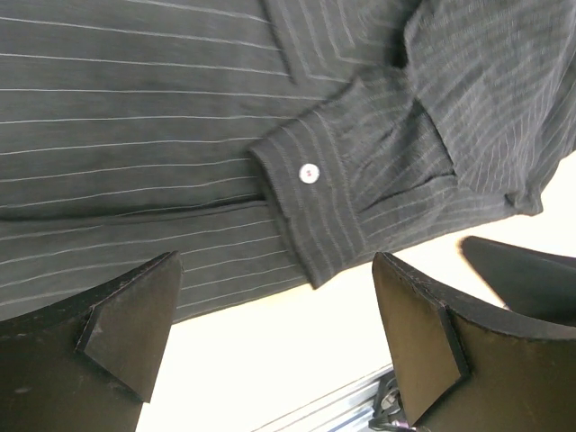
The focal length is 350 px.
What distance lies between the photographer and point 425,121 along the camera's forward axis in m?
0.246

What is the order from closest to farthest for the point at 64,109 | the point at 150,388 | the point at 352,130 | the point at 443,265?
the point at 150,388, the point at 64,109, the point at 352,130, the point at 443,265

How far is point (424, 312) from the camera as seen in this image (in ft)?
0.304

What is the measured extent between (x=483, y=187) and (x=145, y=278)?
33.2 cm

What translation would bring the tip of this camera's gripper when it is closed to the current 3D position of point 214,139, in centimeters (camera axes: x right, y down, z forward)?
(-3.4, -5.9, 3.4)

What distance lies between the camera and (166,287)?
130 millimetres

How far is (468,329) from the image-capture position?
0.070 m

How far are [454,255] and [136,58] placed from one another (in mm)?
358

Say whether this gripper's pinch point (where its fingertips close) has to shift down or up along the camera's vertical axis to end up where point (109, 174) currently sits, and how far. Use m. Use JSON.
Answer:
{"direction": "up", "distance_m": 0.038}

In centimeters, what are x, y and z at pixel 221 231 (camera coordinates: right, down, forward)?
(-4.0, 0.6, 20.4)

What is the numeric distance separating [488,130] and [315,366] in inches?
9.95

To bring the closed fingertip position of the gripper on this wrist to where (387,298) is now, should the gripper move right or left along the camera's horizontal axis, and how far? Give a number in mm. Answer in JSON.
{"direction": "right", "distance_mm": 41}

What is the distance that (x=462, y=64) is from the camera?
0.247m

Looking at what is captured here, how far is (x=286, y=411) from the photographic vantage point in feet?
1.076

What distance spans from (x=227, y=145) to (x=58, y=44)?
8.3cm

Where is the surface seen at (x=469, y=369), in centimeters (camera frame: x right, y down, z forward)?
(3.6, 3.0, 7.0)

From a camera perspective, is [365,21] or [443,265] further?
[443,265]

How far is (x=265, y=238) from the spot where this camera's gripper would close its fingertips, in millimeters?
75

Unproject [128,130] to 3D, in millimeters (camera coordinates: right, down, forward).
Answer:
(-74, -41, 160)

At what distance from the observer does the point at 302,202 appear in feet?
0.736

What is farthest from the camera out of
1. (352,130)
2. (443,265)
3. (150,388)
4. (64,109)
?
(443,265)

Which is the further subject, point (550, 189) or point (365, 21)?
point (550, 189)

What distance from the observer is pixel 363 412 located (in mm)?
424

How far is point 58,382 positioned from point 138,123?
0.399ft

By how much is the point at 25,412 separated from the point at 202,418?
230 millimetres

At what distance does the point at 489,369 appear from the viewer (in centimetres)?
6.3

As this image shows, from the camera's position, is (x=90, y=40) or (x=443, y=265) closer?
(x=90, y=40)
